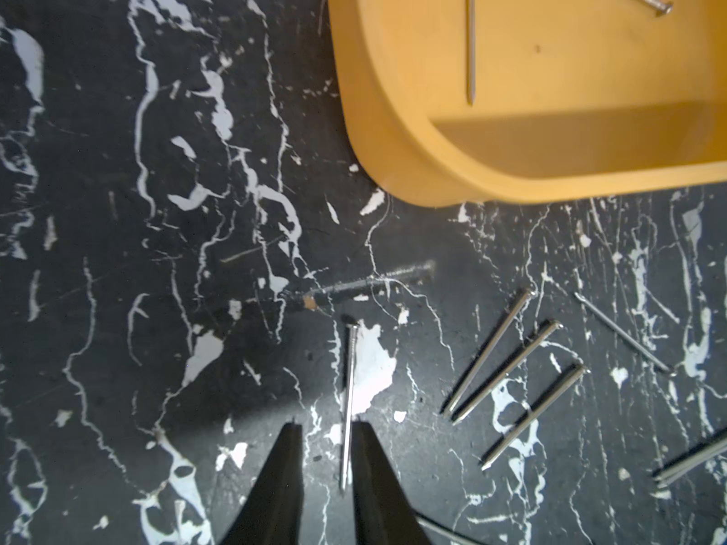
What's the distance from my viewpoint to the surface at (137, 231)? Give it in millimetres. 113
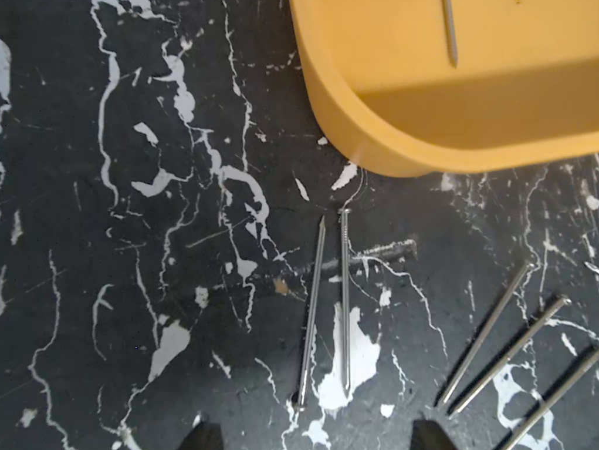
What's the distance from my viewpoint to the surface at (128, 359)? Give it in millimetres. 157
